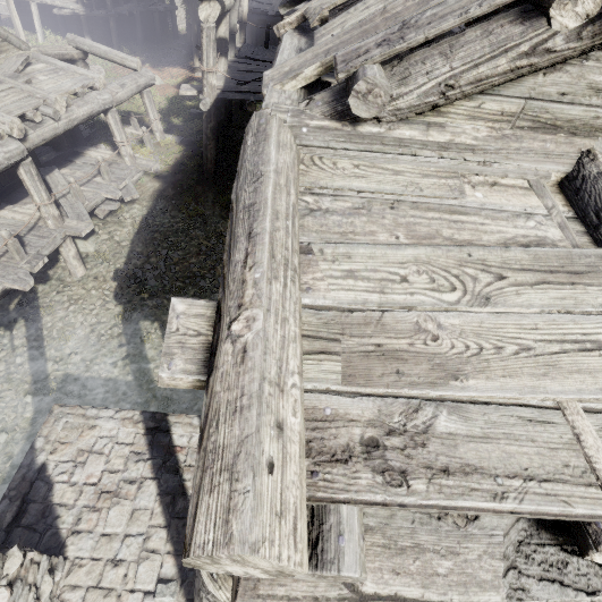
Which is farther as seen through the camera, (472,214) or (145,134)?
(145,134)

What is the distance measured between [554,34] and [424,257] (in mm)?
1378

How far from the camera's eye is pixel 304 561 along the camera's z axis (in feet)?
3.85

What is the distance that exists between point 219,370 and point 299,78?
2.25m

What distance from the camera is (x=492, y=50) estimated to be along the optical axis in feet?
6.86

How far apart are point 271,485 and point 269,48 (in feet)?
62.2

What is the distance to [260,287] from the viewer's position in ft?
5.23

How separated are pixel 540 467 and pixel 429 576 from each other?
1.99ft

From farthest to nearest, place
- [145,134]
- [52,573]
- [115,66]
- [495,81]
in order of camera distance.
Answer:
1. [115,66]
2. [145,134]
3. [52,573]
4. [495,81]

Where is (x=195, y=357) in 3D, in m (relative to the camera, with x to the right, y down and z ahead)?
(-0.48, 0.25, 1.59)

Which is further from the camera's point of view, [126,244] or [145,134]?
[145,134]

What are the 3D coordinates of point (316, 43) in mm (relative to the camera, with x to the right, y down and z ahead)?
(113, -2003, 2811)

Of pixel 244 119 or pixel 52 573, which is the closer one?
pixel 52 573

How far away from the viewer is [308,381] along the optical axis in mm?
1564

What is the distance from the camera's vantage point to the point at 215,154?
12.2 m

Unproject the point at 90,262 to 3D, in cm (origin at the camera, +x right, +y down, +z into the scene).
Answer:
(-643, -118, 1060)

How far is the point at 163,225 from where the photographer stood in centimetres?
1186

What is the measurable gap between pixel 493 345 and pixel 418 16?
6.69ft

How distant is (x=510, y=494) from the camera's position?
1.43 metres

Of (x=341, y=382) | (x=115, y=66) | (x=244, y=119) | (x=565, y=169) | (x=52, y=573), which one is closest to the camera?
(x=341, y=382)

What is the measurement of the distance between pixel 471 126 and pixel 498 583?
251 cm

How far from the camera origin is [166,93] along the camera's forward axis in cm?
1904

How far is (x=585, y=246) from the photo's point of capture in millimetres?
2272
